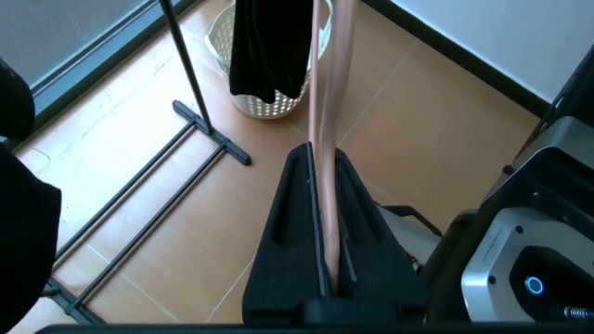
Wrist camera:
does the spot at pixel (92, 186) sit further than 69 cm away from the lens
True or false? True.
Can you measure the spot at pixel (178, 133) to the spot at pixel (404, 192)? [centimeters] The distance is about 95 cm.
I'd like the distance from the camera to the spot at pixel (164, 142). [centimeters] It's roughly 120 cm from the lens.
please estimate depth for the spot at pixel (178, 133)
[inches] Estimated at 48 in.
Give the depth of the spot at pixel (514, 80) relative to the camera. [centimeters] Close to 137 cm.
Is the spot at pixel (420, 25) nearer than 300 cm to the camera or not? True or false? True.
